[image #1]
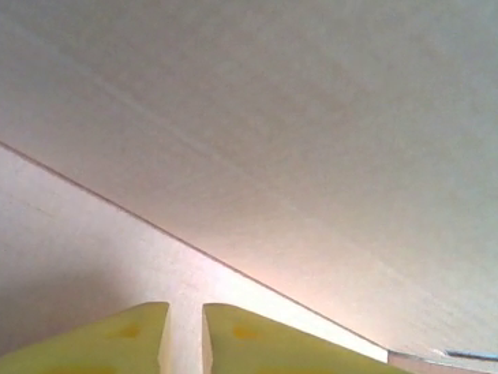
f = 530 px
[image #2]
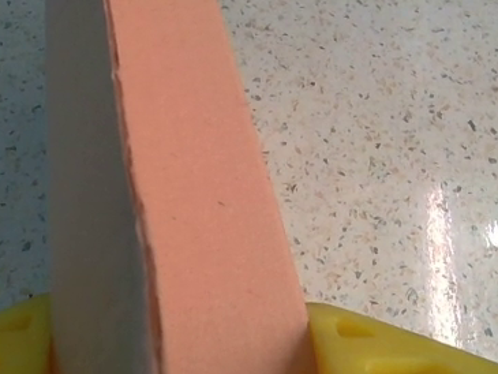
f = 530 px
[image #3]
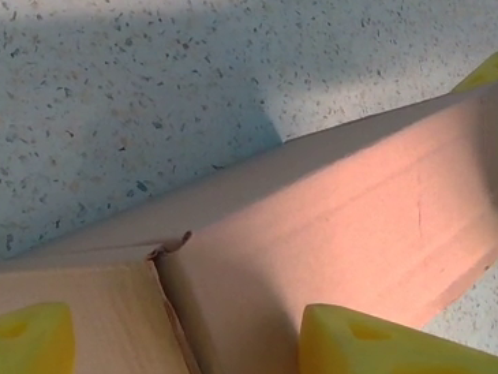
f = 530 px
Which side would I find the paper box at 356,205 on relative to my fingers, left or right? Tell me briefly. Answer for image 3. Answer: Right, as far as I can tell.
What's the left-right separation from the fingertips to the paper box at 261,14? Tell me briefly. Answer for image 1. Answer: Approximately 0.7 cm right.
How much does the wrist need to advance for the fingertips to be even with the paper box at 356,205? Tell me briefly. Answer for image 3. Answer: Approximately 2.6 cm.
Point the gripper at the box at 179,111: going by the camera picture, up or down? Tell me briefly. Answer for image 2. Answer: Up, in the camera frame.
